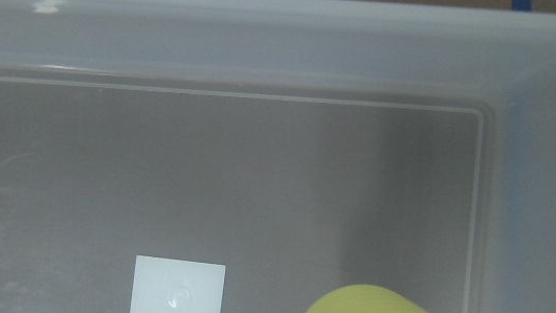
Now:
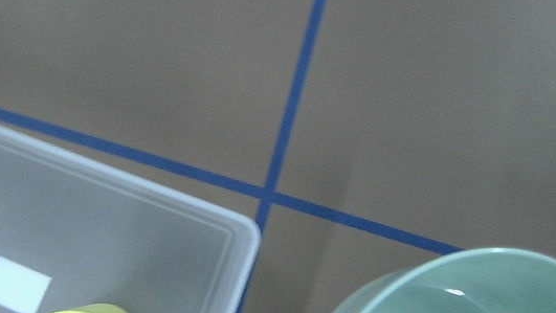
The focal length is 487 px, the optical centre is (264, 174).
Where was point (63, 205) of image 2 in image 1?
[207, 149]
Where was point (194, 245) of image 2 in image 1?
[431, 150]
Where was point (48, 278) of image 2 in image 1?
[222, 267]
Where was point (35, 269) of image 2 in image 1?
[197, 260]
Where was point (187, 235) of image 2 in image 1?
[416, 136]
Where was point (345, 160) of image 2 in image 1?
out of view
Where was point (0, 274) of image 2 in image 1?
[149, 283]
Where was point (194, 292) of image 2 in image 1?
[454, 223]
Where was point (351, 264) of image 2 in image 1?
out of view
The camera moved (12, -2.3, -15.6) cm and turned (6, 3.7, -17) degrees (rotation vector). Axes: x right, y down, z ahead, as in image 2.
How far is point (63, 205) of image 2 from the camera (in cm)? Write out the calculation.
Same point in image 1: (207, 149)
Lens distortion: small
With the camera's turn undone = (207, 149) rotated by (-6, -3.7, 17) degrees = (178, 179)
Parallax in x = 178 - 63 = 115 px
Pixels from centre = 178 - 264 = -86 px
Depth = (focal length · move right - pixels from centre · move ahead) / parallax = (487 · 12 - (-86) · (-15.6)) / 115 = (5844 - 1341.6) / 115 = 4502.4 / 115 = 39.2 cm
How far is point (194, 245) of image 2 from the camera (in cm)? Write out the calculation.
Same point in image 1: (431, 150)
Lens distortion: small
With the camera's turn undone = (431, 150) rotated by (-6, -3.7, 17) degrees = (390, 245)
Parallax in x = 390 - 194 = 196 px
Pixels from centre = 390 - 264 = 126 px
Depth = (focal length · move right - pixels from centre · move ahead) / parallax = (487 · 12 - 126 · (-15.6)) / 196 = (5844 - (-1965.6)) / 196 = 7809.6 / 196 = 39.8 cm
